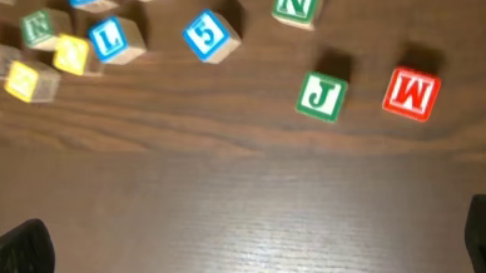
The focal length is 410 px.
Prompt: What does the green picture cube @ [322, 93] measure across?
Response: Somewhere near 3.1 centimeters.

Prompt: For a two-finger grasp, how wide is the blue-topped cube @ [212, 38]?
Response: I'd put it at 3.3 centimeters.

